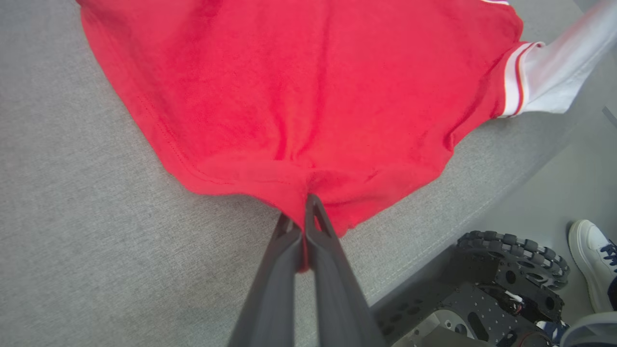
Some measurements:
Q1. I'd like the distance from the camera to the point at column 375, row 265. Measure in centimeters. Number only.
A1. 19.4

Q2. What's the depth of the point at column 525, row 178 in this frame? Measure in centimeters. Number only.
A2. 25.2

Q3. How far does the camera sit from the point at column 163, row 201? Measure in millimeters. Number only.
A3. 167

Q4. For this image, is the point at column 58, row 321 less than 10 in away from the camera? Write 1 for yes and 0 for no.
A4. 1

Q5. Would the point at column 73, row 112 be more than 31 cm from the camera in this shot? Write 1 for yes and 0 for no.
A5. 0

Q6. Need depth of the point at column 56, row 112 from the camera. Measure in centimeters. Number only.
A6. 16.8

